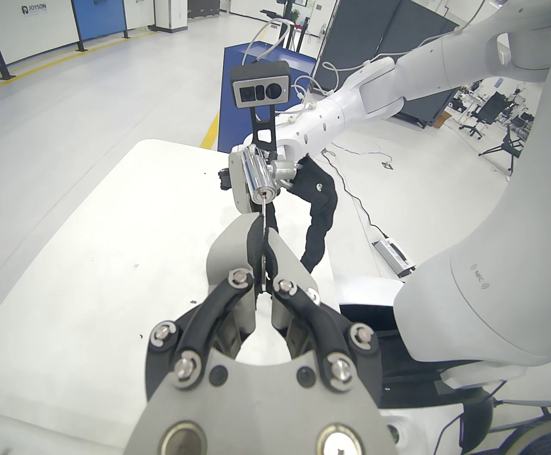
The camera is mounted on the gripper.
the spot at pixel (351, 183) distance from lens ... 199.6 centimetres
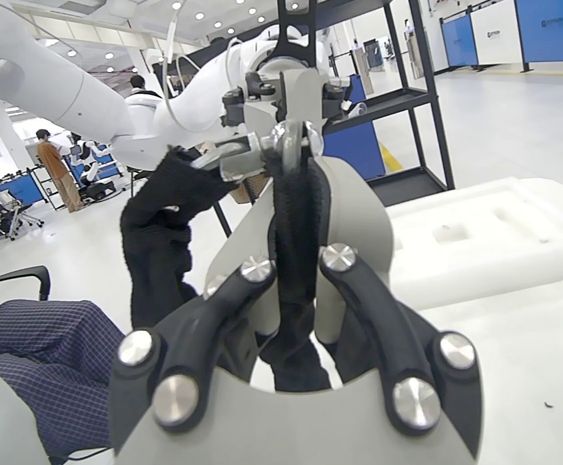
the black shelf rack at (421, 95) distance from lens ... 90.1 centimetres
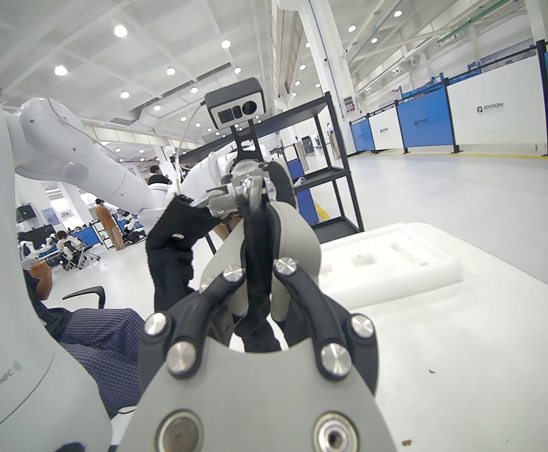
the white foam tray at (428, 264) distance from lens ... 36.1 centimetres
